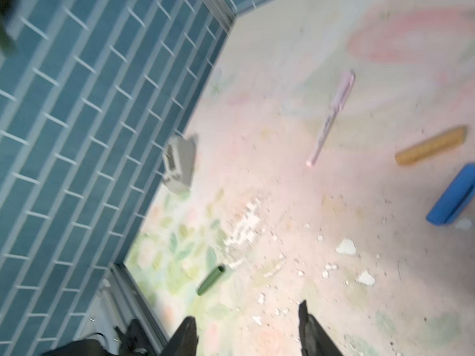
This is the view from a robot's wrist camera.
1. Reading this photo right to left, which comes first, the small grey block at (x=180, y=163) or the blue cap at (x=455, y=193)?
the blue cap
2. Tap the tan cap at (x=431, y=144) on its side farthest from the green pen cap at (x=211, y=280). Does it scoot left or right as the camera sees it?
left
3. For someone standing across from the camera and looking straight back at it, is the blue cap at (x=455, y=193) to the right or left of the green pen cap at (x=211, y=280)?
left
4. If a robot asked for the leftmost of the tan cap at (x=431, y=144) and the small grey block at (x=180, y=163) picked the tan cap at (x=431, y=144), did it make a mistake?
yes
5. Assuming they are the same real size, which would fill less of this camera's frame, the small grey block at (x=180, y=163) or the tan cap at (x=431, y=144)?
the small grey block
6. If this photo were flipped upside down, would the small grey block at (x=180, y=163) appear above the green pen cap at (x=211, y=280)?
no
